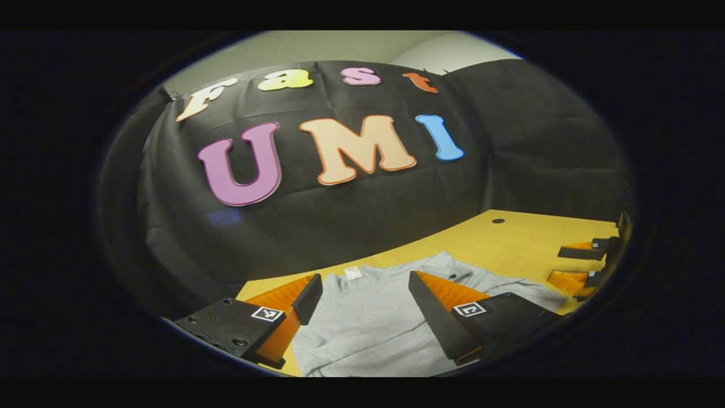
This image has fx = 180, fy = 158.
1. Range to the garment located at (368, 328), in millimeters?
Approx. 252 millimeters
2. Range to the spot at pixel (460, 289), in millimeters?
Approx. 88 millimeters
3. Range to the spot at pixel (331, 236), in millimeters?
Approx. 567 millimeters
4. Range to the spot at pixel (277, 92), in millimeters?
Approx. 459 millimeters
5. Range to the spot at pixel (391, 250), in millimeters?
Approx. 617 millimeters
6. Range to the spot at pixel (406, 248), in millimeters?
Approx. 601 millimeters
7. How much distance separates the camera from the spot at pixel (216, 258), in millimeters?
Approx. 433 millimeters
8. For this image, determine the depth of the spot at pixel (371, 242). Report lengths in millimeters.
Approx. 605 millimeters
